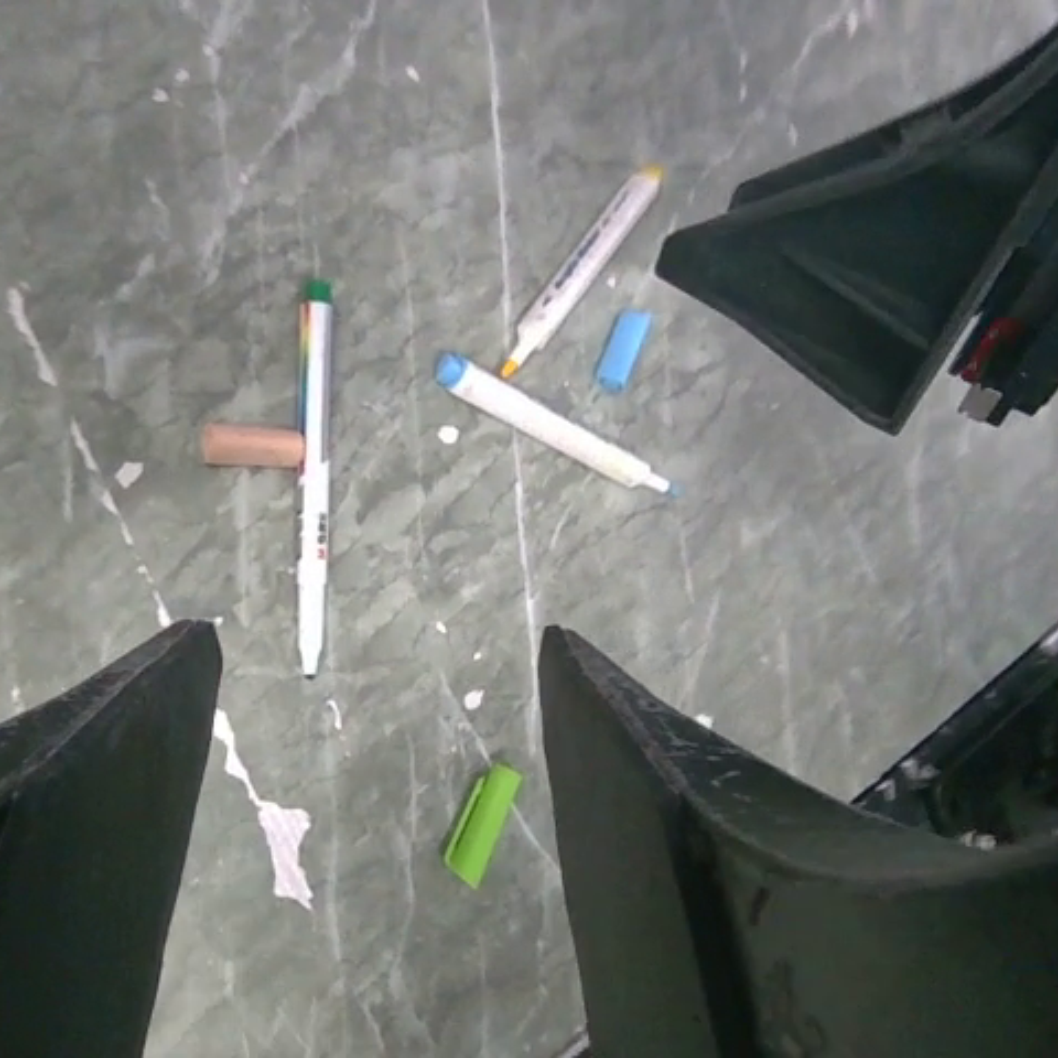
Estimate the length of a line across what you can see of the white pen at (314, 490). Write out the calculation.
True size ~ 13.0 cm
Edges: (313, 675), (316, 281)
Size in the image = sqrt((316 - 313)**2 + (675 - 281)**2) = 394 px
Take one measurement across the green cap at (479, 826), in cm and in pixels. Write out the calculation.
True size ~ 4.0 cm
Edges: (459, 875), (505, 765)
Size in the image = sqrt((505 - 459)**2 + (875 - 765)**2) = 119 px
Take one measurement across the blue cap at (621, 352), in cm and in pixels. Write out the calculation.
True size ~ 3.4 cm
Edges: (606, 390), (638, 311)
Size in the image = sqrt((638 - 606)**2 + (390 - 311)**2) = 85 px
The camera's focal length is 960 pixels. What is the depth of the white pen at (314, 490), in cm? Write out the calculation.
Distance = focal length * true size / size in the image = 960 * 13.0 / 394 = 31.7 cm
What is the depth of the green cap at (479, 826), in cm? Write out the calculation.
Distance = focal length * true size / size in the image = 960 * 4.0 / 119 = 32.3 cm
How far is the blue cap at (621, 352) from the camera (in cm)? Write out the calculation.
Distance = focal length * true size / size in the image = 960 * 3.4 / 85 = 38.4 cm
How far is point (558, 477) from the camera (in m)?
0.361
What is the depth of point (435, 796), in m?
0.333
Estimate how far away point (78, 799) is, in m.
0.090
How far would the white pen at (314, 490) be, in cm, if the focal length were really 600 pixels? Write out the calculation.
Distance = focal length * true size / size in the image = 600 * 13.0 / 394 = 19.8 cm
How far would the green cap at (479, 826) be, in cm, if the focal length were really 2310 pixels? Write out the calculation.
Distance = focal length * true size / size in the image = 2310 * 4.0 / 119 = 77.6 cm
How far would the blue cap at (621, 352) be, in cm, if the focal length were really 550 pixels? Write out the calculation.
Distance = focal length * true size / size in the image = 550 * 3.4 / 85 = 22.0 cm
